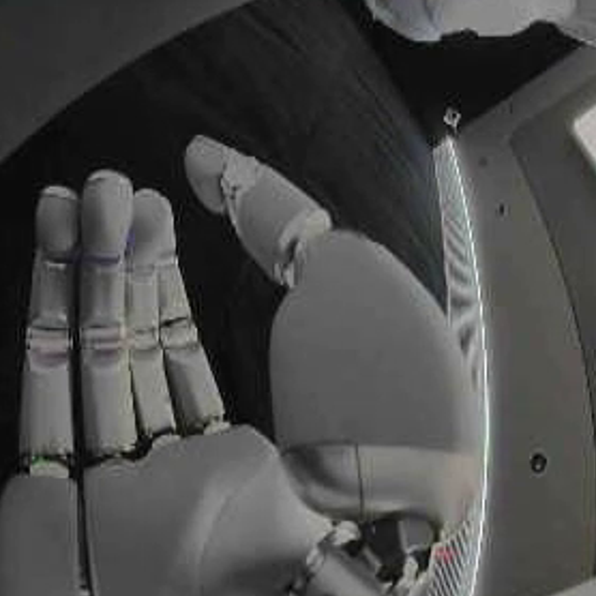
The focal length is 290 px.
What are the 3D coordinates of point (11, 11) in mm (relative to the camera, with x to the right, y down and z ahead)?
(-173, -147, 81)

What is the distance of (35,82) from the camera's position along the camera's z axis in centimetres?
14.7

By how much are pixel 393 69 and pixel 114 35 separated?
3.01 metres

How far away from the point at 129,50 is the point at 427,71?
3.10m

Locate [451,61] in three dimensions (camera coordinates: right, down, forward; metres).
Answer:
(1.638, -1.792, 2.337)

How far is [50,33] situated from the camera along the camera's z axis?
0.419 ft

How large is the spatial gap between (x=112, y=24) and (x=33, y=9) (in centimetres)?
12.3

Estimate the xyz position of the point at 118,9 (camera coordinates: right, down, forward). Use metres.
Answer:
(-0.168, -0.234, 0.189)

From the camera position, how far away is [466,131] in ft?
8.91

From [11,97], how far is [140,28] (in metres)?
0.19

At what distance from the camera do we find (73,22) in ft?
0.47

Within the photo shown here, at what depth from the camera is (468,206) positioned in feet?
8.28

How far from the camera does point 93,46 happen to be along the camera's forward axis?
0.19m

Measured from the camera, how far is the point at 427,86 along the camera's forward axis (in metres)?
2.56

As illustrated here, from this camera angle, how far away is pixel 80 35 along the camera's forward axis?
0.16 m

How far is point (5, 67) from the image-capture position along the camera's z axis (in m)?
0.10
